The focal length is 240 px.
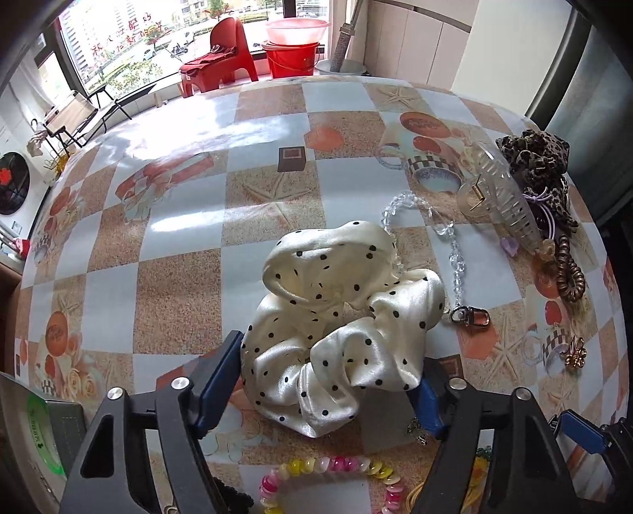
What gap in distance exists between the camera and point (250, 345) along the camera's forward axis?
0.324 feet

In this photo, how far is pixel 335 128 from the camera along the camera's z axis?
0.581 ft

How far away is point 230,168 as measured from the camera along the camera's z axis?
16.3cm

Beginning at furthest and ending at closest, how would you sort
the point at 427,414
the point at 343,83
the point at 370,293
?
1. the point at 343,83
2. the point at 370,293
3. the point at 427,414

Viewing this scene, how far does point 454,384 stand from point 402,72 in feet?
4.182

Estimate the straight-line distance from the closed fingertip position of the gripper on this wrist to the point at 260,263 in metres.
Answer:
0.051

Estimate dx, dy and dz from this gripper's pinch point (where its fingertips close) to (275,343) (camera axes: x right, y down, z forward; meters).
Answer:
(-0.018, -0.004, -0.032)

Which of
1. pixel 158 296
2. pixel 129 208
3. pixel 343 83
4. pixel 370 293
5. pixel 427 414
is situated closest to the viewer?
pixel 427 414

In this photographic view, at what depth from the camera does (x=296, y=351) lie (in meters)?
0.096

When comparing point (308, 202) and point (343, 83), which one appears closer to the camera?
point (308, 202)

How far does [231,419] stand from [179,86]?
6.031ft

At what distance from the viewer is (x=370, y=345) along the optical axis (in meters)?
0.083

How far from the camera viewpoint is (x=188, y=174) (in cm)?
16.2

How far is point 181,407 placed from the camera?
59 millimetres

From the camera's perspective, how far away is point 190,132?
7.06 inches

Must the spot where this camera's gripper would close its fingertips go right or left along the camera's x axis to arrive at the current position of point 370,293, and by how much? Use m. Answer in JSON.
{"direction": "right", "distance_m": 0.020}

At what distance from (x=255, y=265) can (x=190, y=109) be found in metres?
0.209

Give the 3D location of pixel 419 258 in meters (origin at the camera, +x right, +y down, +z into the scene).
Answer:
(0.060, -0.007, 0.139)

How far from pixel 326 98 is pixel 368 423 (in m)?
0.259

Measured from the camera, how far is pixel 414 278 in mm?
90

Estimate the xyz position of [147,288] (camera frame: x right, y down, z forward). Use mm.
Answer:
(-111, 12, 129)

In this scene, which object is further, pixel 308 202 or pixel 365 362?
pixel 308 202

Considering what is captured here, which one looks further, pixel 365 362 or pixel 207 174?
pixel 207 174

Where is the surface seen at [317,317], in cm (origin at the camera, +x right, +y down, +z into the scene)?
(-0.1, 1.9, 9.7)

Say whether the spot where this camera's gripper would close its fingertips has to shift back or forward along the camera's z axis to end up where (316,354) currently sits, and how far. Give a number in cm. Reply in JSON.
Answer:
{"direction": "back", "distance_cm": 4.0}

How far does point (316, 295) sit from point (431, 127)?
20.2 centimetres

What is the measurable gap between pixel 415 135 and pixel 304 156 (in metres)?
0.102
